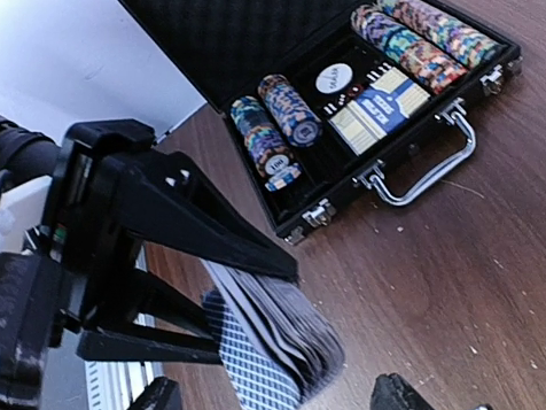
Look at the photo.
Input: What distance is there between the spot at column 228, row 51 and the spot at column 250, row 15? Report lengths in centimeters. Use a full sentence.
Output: The Euclidean distance from the spot at column 228, row 51 to the spot at column 250, row 15 measures 5.3 cm.
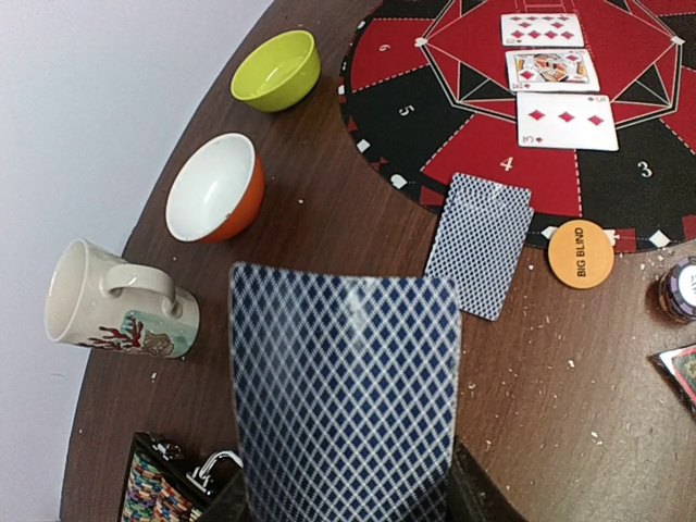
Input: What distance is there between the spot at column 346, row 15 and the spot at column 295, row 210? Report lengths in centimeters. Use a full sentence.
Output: The Euclidean distance from the spot at column 346, row 15 to the spot at column 295, row 210 measures 31.6 cm.
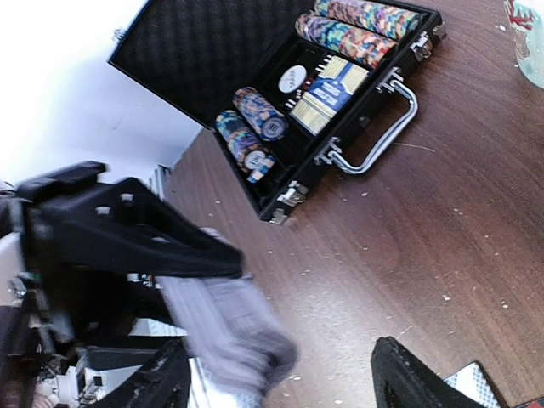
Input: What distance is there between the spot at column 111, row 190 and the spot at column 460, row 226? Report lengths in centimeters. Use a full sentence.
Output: The Euclidean distance from the spot at column 111, row 190 to the spot at column 460, row 226 measures 23.5 cm.
